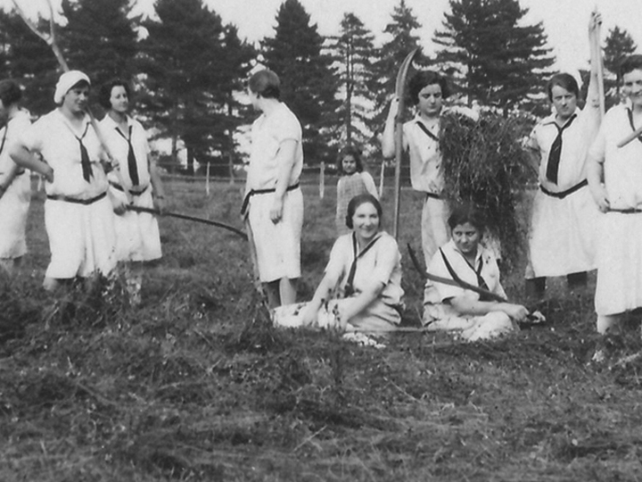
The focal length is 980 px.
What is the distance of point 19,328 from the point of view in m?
6.06

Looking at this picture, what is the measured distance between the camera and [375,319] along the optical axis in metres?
6.88

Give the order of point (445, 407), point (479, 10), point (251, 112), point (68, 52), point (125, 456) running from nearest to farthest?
1. point (125, 456)
2. point (445, 407)
3. point (479, 10)
4. point (68, 52)
5. point (251, 112)

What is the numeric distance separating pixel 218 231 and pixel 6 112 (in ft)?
19.7

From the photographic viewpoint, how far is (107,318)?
6.24m

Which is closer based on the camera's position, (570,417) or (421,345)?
(570,417)

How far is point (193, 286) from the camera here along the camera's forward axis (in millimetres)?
8558

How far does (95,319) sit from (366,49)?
25.2ft

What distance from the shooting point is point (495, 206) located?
7817 mm

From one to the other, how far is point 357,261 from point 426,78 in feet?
6.58

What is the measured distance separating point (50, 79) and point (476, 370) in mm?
14907

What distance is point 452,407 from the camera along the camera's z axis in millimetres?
5043

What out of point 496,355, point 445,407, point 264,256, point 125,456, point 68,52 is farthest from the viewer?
point 68,52

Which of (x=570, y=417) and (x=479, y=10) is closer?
(x=570, y=417)

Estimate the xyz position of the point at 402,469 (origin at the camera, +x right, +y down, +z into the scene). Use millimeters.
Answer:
(342, 952, 4134)

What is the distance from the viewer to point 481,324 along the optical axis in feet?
22.3

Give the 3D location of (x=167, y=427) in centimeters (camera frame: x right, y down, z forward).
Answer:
(-69, 84, 453)

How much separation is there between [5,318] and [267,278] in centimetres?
220

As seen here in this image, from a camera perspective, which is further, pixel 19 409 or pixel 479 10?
pixel 479 10

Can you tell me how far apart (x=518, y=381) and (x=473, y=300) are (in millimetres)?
1392

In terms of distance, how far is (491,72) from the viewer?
415 inches

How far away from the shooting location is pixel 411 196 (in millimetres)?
17420

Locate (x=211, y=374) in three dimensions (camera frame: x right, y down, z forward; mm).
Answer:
(-576, 705, 5301)
